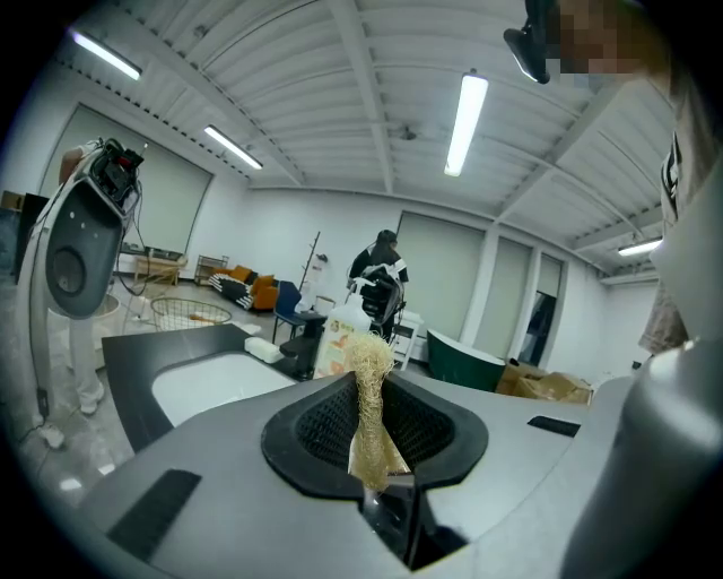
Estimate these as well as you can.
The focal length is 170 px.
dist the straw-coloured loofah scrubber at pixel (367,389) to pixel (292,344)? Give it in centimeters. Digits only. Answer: 33.6
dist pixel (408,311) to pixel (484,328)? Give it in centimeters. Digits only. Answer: 144.3
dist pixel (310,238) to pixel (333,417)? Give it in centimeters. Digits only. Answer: 370.4
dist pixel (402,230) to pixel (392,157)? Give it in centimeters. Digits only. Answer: 131.8
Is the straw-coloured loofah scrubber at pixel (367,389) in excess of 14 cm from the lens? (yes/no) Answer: No
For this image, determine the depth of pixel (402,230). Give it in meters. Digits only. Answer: 3.176
